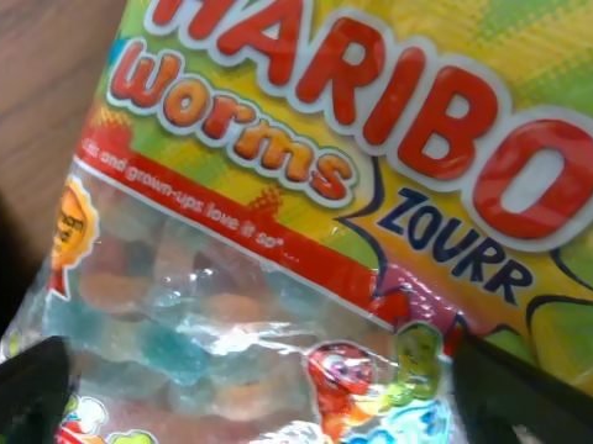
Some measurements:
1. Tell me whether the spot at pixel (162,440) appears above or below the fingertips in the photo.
The spot at pixel (162,440) appears below the fingertips in the photo.
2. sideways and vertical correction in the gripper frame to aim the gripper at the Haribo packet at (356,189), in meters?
You'd move 0.02 meters right and 0.04 meters up.
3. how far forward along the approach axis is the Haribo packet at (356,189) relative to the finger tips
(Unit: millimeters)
Still 11 millimeters.
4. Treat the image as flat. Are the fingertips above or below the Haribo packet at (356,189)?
In the image, the fingertips are below the Haribo packet at (356,189).
